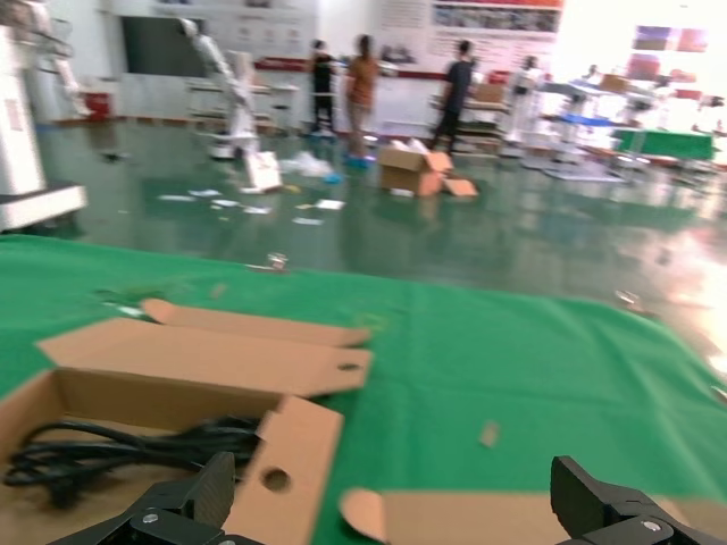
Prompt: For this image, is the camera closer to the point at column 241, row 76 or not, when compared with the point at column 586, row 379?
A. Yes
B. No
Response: B

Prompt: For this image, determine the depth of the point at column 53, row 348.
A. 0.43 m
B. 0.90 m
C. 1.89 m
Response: A

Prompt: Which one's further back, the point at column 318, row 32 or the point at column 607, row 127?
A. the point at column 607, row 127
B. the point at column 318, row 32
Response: B

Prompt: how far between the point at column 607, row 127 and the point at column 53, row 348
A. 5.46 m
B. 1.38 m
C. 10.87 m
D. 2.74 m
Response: A

